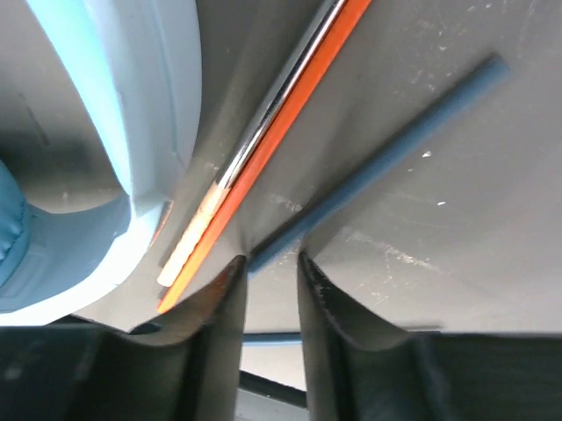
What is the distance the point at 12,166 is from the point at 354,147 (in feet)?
0.43

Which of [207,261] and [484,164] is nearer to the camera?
[484,164]

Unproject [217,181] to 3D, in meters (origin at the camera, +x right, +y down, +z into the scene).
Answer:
(-0.022, -0.011, 0.121)

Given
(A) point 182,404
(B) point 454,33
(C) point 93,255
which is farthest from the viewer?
(C) point 93,255

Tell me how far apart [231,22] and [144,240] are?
0.188 feet

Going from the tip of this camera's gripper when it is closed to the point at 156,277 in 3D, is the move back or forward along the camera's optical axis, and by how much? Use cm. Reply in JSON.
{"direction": "forward", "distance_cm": 3.0}

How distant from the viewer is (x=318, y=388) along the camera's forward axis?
7.7 centimetres

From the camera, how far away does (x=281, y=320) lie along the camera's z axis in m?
0.19

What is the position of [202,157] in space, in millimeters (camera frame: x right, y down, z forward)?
(-26, -19, 114)

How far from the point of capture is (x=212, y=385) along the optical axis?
6.4 centimetres

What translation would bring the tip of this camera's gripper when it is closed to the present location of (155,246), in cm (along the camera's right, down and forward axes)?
(-5.4, -0.5, 0.9)

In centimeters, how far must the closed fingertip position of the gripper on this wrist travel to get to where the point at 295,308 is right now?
4.3

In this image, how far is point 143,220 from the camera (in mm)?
79

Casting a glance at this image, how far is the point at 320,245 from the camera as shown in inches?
5.46

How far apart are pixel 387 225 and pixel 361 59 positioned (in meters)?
0.06

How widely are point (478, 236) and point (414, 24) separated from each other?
3.08 inches

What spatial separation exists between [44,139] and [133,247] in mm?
68

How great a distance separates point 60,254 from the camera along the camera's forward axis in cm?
11.7

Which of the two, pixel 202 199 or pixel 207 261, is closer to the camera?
pixel 202 199

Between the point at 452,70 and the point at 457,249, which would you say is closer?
the point at 452,70

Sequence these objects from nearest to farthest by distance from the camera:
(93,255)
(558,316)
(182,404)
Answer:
(182,404) → (93,255) → (558,316)

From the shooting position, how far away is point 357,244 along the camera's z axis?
0.13 metres

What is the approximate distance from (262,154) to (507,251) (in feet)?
0.31

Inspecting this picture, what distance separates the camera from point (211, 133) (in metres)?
0.11

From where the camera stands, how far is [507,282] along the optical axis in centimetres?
13.7

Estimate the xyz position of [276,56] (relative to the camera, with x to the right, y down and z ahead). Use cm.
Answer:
(-0.1, -4.0, 8.7)

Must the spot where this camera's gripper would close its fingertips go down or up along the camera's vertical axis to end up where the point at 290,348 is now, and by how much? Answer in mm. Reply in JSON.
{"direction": "down", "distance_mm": 66}
